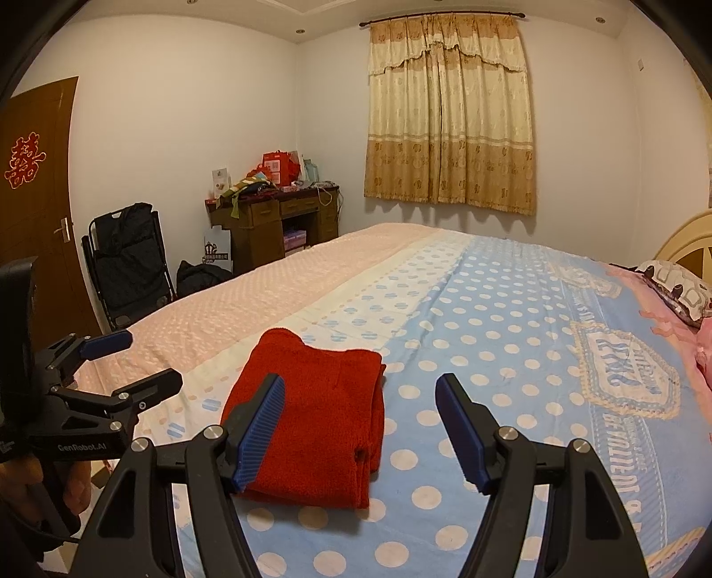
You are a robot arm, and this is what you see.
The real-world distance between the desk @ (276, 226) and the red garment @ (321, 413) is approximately 195 centimetres.
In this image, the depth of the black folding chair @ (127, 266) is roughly 130 centimetres.
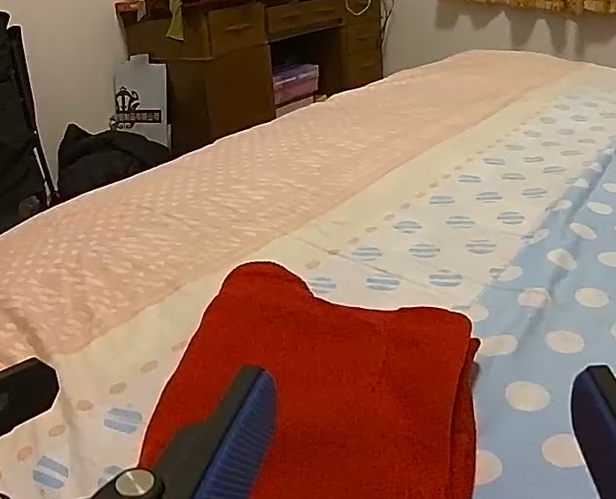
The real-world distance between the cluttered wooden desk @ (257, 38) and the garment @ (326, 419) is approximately 192 centimetres.
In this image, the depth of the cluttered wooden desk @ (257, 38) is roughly 198 centimetres.
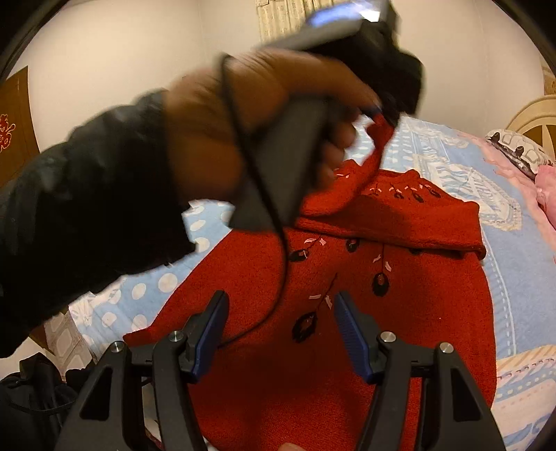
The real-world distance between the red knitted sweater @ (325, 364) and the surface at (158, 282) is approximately 24 centimetres.
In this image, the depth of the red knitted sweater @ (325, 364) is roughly 15 centimetres.
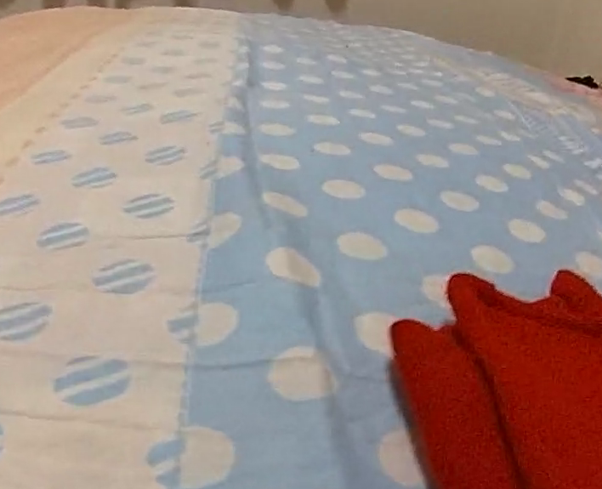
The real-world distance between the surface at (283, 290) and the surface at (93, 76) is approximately 43 centimetres.
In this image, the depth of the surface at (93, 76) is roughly 54 centimetres.
